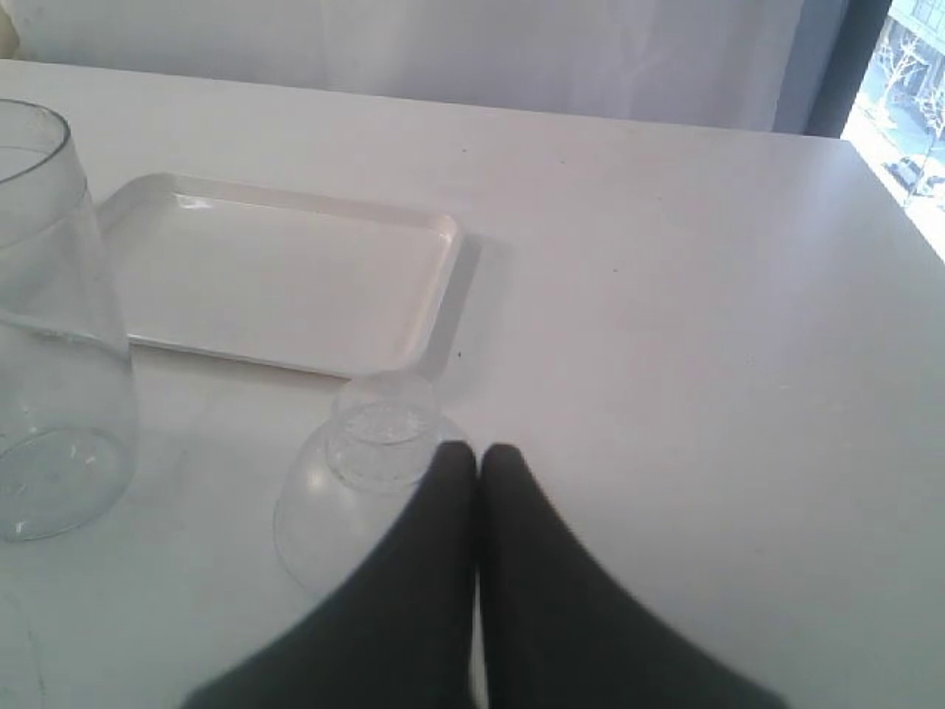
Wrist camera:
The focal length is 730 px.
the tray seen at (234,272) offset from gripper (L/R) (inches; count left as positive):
+5.8
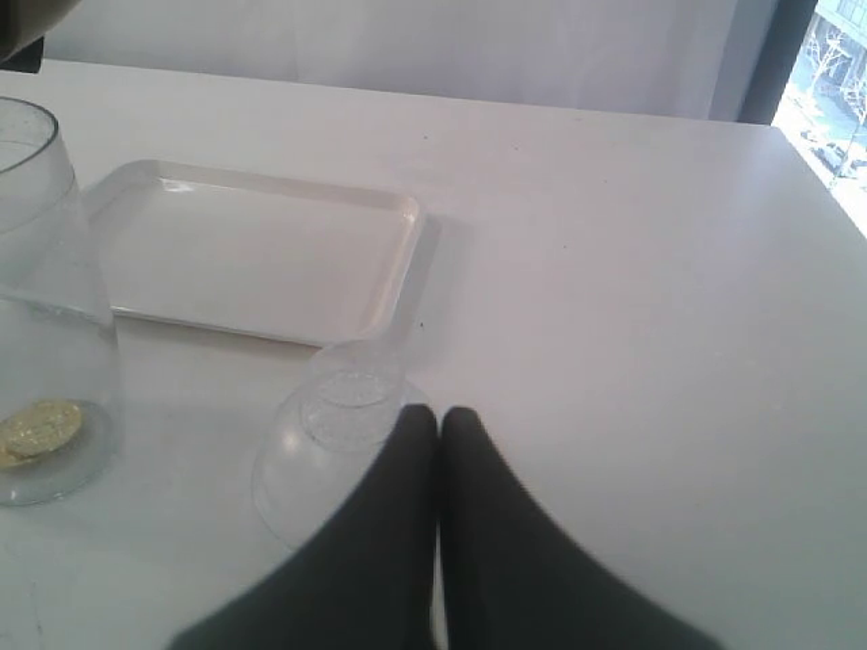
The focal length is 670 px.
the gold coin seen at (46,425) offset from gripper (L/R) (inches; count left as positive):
+6.3
